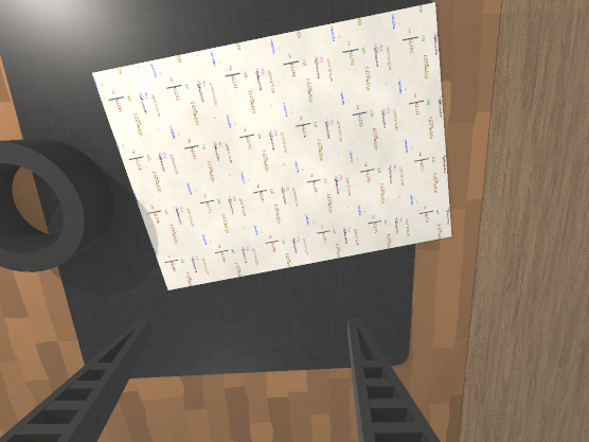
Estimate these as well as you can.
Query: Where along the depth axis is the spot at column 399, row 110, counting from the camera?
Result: 0.312m
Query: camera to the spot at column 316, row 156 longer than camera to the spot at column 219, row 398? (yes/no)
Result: no
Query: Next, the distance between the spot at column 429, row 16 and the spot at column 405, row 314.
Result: 0.285m
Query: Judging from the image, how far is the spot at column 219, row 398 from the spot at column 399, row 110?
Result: 0.369m
